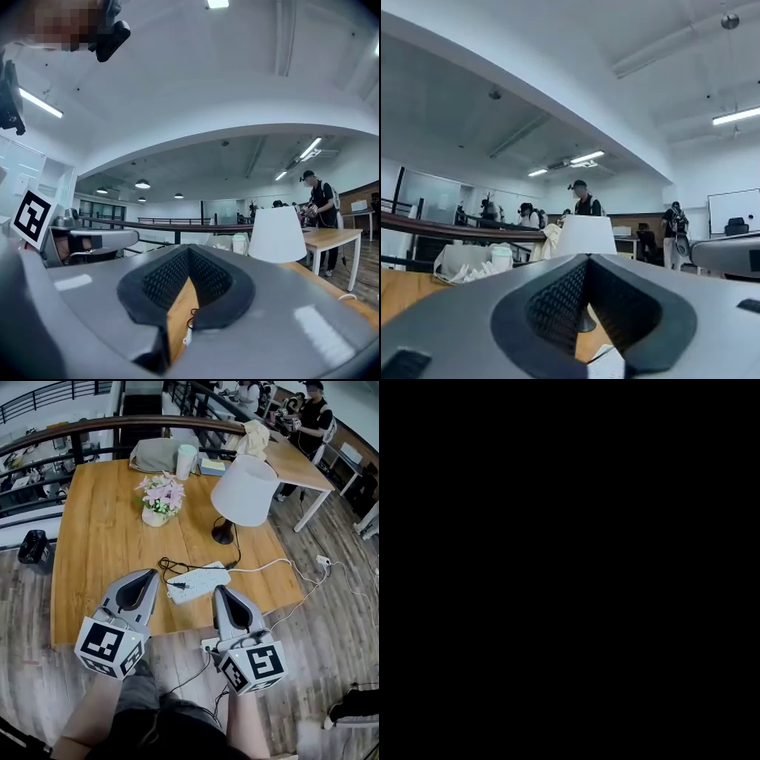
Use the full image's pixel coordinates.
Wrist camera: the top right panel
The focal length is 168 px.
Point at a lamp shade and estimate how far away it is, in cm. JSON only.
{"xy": [582, 233], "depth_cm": 43.8}
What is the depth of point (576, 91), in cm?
168.9
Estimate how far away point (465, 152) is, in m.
4.35
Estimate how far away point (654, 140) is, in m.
3.40
